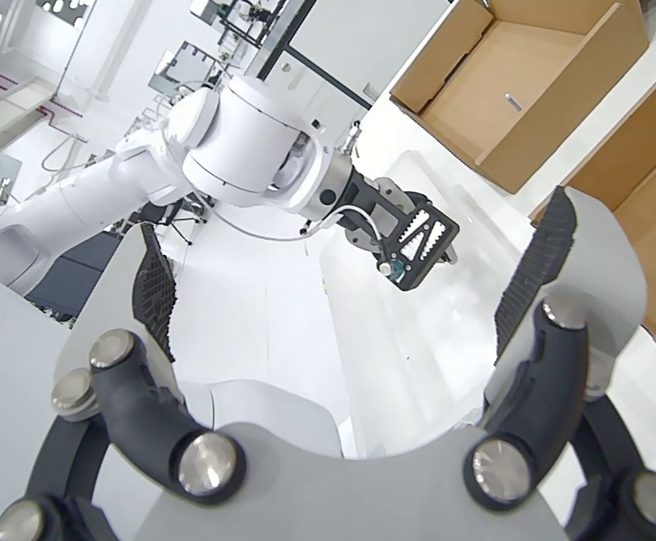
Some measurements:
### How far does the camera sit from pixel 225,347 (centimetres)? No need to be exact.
289

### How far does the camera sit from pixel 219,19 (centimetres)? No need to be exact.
417

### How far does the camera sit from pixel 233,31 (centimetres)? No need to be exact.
402

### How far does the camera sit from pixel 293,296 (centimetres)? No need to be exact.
232

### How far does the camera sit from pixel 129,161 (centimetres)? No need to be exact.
43

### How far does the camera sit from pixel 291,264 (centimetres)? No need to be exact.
250

